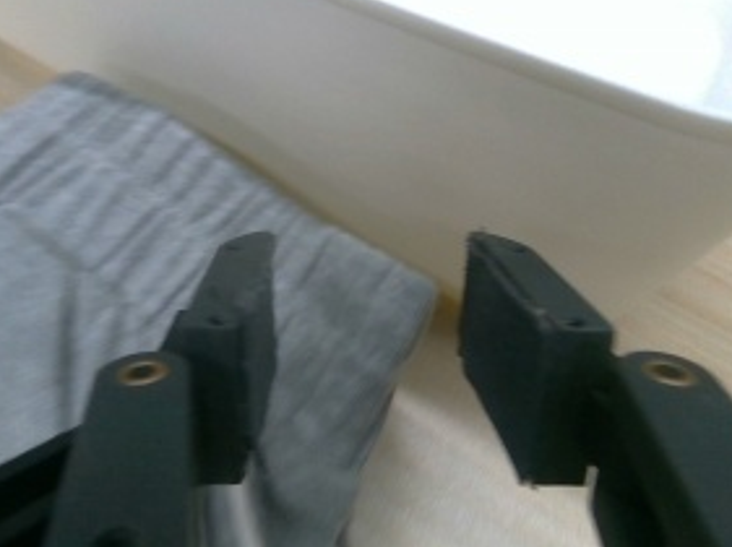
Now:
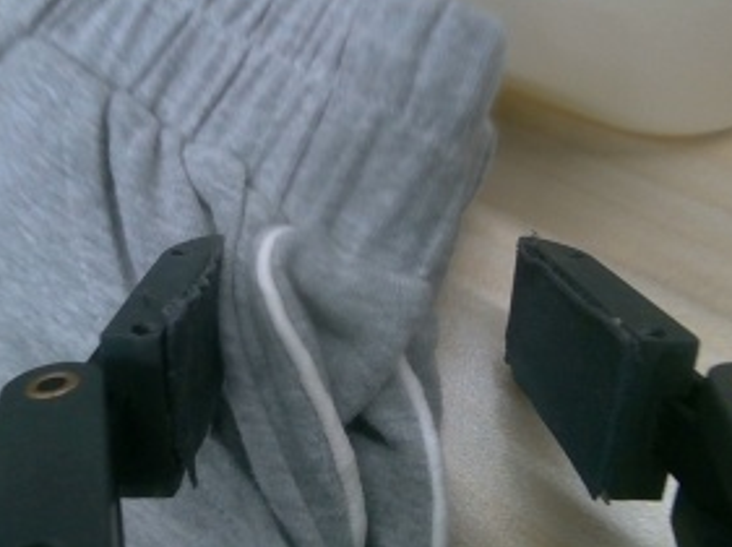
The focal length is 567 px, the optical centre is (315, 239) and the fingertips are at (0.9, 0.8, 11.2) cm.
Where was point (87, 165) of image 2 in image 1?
[45, 345]
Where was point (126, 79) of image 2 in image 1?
[89, 261]
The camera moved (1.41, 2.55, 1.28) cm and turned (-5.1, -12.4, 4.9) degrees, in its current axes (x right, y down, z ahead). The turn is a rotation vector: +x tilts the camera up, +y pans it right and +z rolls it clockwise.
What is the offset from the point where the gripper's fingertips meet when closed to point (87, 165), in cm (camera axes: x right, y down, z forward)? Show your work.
Match in image 1: (45, 345)
Lens distortion: small
With the camera's turn undone = (45, 345) rotated by (5.1, 12.4, -4.9) degrees = (193, 303)
Parallax in y = 303 − 165 = 138 px
Pixels from centre = 303 − 239 = 64 px
Depth = (focal length × move down − pixels from centre × move ahead) ÷ parallax = (567 × 2.55 − 64 × 1.28) ÷ 138 = (1445.85 − 81.92) ÷ 138 = 1363.93 ÷ 138 = 9.9 cm
Right of the camera = (x − centre x) × depth ÷ focal length = (87 − 315) × 9.9 ÷ 567 = -4.0 cm
Down from the camera = (y − centre y) × depth ÷ focal length = (165 − 239) × 9.9 ÷ 567 = -1.3 cm
Offset = (right, down, depth) − fingertips = (-4.0, -1.3, 9.9) − (0.9, 0.8, 11.2) = (-4.9, -2.1, -1.3) cm
Is that point where the fingertips would close? no
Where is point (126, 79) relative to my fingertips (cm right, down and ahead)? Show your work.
Match in image 1: (89, 261)
Lens distortion: small
With the camera's turn undone = (89, 261) rotated by (5.1, 12.4, -4.9) degrees = (222, 224)
Parallax in y = 224 − 79 = 145 px
Pixels from centre = 224 − 239 = -15 px
Depth = (focal length × move down − pixels from centre × move ahead) ÷ parallax = (567 × 2.55 − (-15) × 1.28) ÷ 145 = (1445.85 − (-19.2)) ÷ 145 = 1465.05 ÷ 145 = 10.1 cm
Right of the camera = (x − centre x) × depth ÷ focal length = (126 − 315) × 10.1 ÷ 567 = -3.4 cm
Down from the camera = (y − centre y) × depth ÷ focal length = (79 − 239) × 10.1 ÷ 567 = -2.9 cm
Offset = (right, down, depth) − fingertips = (-3.4, -2.9, 10.1) − (0.9, 0.8, 11.2) = (-4.3, -3.7, -1.1) cm
Is that point where the fingertips would close? no
